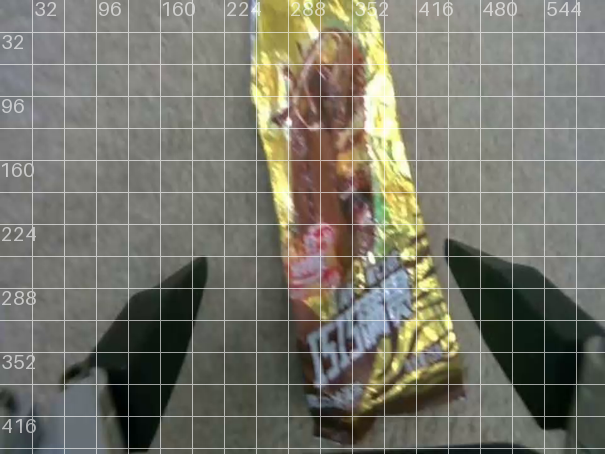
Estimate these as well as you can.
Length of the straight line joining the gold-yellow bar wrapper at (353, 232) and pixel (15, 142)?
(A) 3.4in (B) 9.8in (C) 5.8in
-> C
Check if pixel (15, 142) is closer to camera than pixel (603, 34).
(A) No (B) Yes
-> B
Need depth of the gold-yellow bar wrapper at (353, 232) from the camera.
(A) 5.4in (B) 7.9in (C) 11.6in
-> A
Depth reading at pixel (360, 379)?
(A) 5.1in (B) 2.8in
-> A
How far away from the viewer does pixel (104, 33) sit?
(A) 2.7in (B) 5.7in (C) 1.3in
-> B
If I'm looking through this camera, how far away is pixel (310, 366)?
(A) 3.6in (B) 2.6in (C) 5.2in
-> C
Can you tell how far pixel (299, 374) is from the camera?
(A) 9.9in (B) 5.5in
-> B
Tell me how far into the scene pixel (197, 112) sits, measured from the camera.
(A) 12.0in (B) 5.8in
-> B
